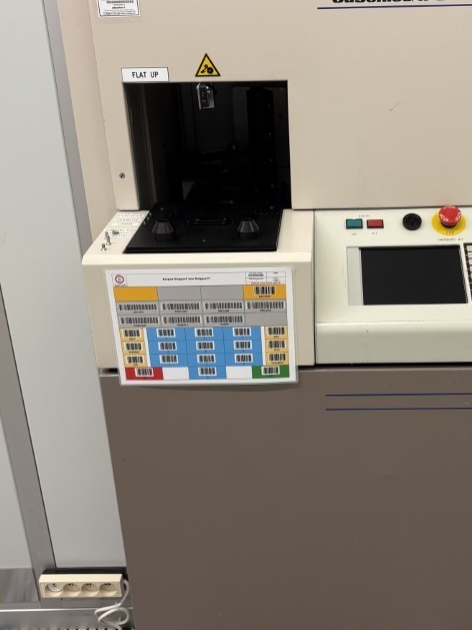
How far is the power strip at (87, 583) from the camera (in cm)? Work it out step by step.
Opposite edges: (37, 584), (126, 584)
Physical size ≈ 21.0 cm
Apparent size = 126 − 37 = 89 px
Focal length ≈ 770 px
Distance from the camera = focal length × physical size ÷ apparent size = 770 × 21.0 ÷ 89 = 181.7 cm
